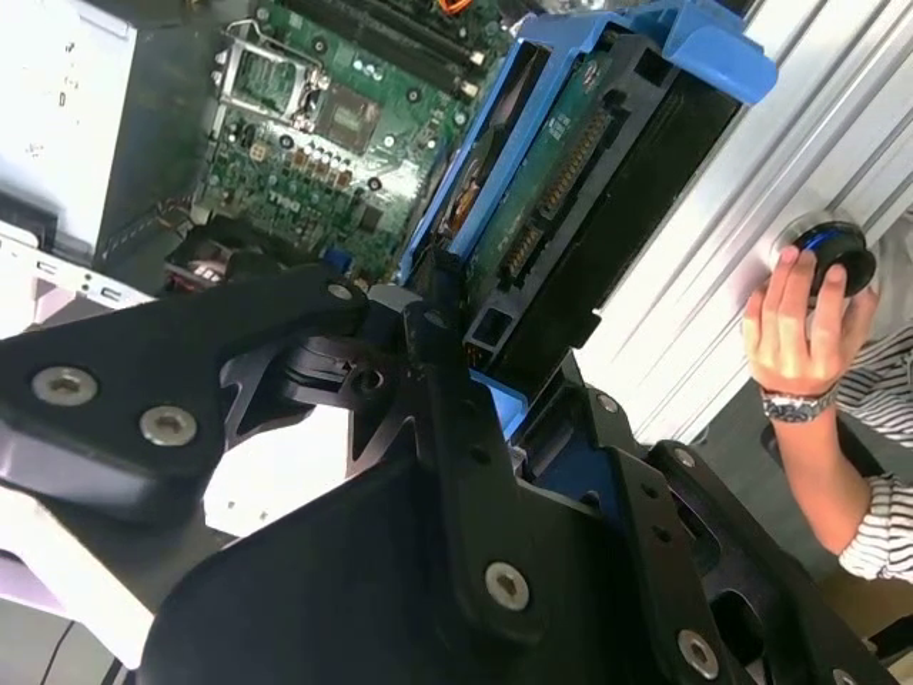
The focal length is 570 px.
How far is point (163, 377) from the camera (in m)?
0.07
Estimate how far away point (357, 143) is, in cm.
43.9
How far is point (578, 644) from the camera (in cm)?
6.7
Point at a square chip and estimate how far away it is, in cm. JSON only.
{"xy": [347, 120], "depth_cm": 43.1}
